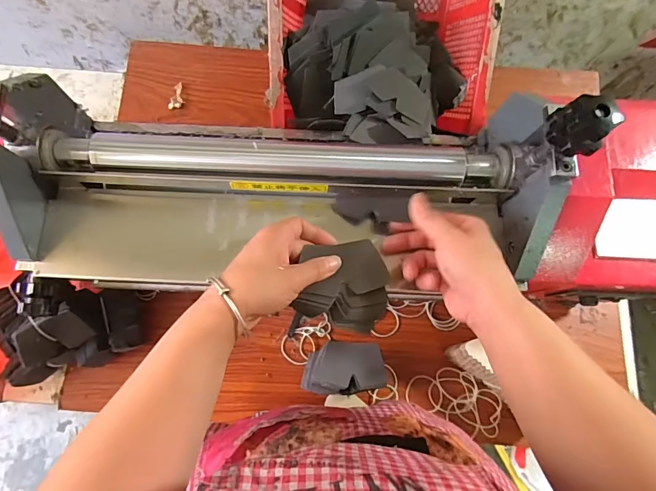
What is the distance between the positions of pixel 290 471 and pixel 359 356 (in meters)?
0.285

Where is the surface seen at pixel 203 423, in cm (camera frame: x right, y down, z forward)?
(-9.5, 13.5, 29.7)

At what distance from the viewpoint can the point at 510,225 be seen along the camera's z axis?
0.434 m

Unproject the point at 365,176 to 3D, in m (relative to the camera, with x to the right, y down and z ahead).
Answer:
(0.039, -0.074, 0.433)

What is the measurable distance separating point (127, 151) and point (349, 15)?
1.063 feet

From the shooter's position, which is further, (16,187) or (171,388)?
(16,187)

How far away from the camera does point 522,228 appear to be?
41.1 cm

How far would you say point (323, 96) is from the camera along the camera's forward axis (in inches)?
22.12

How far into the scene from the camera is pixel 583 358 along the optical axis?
0.305m

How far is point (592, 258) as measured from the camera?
440mm

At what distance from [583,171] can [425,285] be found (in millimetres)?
179

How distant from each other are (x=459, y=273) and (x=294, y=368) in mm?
322

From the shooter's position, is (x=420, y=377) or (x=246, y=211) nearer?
(x=246, y=211)

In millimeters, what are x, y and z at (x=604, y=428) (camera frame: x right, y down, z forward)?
(187, 125, 284)

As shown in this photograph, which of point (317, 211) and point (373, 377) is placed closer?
point (317, 211)

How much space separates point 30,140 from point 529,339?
48.7cm

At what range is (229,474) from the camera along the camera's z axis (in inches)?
9.25

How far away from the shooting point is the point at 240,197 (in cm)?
43.2

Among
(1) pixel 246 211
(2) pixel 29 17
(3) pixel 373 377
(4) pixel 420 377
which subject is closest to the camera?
(1) pixel 246 211

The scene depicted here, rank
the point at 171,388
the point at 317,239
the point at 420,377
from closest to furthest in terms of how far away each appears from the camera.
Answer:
the point at 171,388 → the point at 317,239 → the point at 420,377

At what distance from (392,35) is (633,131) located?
0.300 meters

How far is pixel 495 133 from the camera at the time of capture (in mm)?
474

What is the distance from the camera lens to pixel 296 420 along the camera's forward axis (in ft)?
1.296
